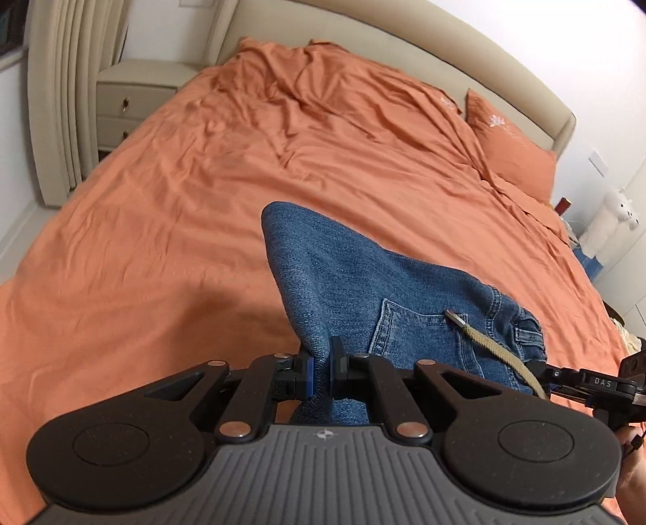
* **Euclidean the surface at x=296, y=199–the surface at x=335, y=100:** 20.3 inches
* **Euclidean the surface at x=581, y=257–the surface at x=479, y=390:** 92.9 inches
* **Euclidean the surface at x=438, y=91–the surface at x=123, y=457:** 53.4 inches
